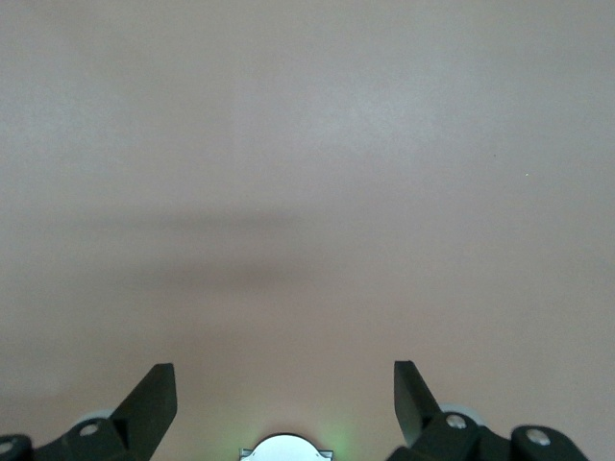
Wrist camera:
Between pixel (547, 141) and pixel (553, 412), the object deeper in the scene is pixel (553, 412).
Between pixel (202, 372) and pixel (228, 128), the object deeper in the scene is pixel (202, 372).
Along the camera's viewing axis, pixel (211, 240) is 67 centimetres out.
The Euclidean distance from pixel (228, 128) to pixel (450, 272) measures 46 centimetres.
Pixel (296, 425) lies at roughly 74 centimetres from the camera.
From the lens, pixel (450, 272) is about 67 centimetres away.
